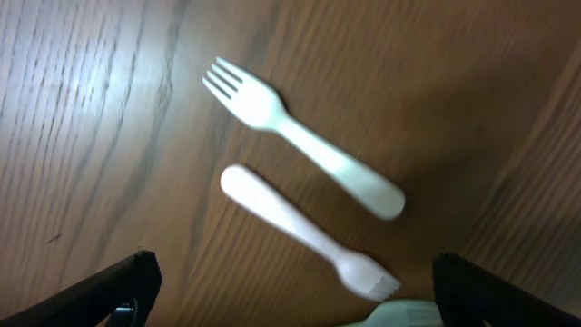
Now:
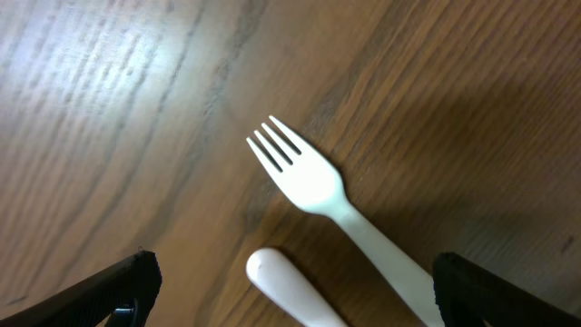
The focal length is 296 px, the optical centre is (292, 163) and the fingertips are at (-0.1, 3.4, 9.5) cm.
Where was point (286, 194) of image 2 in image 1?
[239, 116]
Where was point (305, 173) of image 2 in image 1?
[249, 97]
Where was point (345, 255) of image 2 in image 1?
[298, 163]
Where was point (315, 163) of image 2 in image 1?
[255, 87]
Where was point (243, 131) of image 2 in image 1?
[198, 73]
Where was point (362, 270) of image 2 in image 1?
[315, 174]
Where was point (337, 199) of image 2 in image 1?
[280, 114]
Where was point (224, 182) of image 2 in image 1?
[191, 117]
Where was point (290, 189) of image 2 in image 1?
[241, 111]
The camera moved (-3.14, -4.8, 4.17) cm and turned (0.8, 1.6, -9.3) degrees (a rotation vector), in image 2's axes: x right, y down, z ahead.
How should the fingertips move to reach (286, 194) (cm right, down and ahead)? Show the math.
In image 1: (239, 116)
Lens distortion: small
Without the rotation = (239, 116) rotated by (-0.8, -1.6, 9.3) degrees = (239, 111)
Parallax in y = 111 - 194 = -83 px
Pixels from centre = 111 - 163 = -52 px
Depth = (focal length · move down - pixels from centre · move ahead) / parallax = (296 · (-4.8) - (-52) · 4.17) / (-83) = (-1420.8 - (-216.84)) / (-83) = -1203.96 / (-83) = 14.5 cm
Right of the camera = (x - centre x) · depth / focal length = (286 - 292) · 14.5 / 296 = -0.3 cm
Down from the camera = (y - centre y) · depth / focal length = (194 - 163) · 14.5 / 296 = 1.5 cm
Offset = (right, down, depth) - fingertips = (-0.3, 1.5, 14.5) - (-0.1, 3.4, 9.5) = (-0.2, -1.9, 5.0) cm
Between the fingers? no
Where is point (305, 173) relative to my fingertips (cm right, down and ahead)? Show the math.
In image 1: (249, 97)
Lens distortion: small
Without the rotation = (249, 97) rotated by (-0.8, -1.6, 9.3) degrees = (252, 94)
Parallax in y = 94 - 173 = -79 px
Pixels from centre = 94 - 163 = -69 px
Depth = (focal length · move down - pixels from centre · move ahead) / parallax = (296 · (-4.8) - (-69) · 4.17) / (-79) = (-1420.8 - (-287.73)) / (-79) = -1133.07 / (-79) = 14.3 cm
Right of the camera = (x - centre x) · depth / focal length = (305 - 292) · 14.3 / 296 = 0.6 cm
Down from the camera = (y - centre y) · depth / focal length = (173 - 163) · 14.3 / 296 = 0.5 cm
Offset = (right, down, depth) - fingertips = (0.6, 0.5, 14.3) - (-0.1, 3.4, 9.5) = (0.7, -2.9, 4.8) cm
Between the fingers? no
